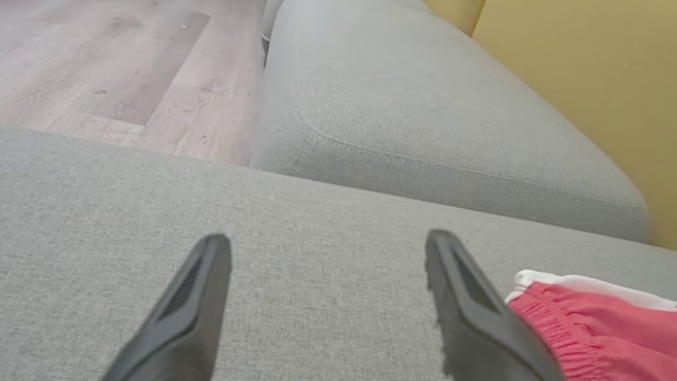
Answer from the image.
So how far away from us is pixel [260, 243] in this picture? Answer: 322 millimetres.
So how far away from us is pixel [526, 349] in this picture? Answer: 74 millimetres.
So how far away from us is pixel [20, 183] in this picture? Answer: 318 millimetres.
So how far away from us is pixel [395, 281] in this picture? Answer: 320 millimetres.
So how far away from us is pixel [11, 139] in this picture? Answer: 377 millimetres.
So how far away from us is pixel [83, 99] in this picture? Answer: 1236 millimetres.
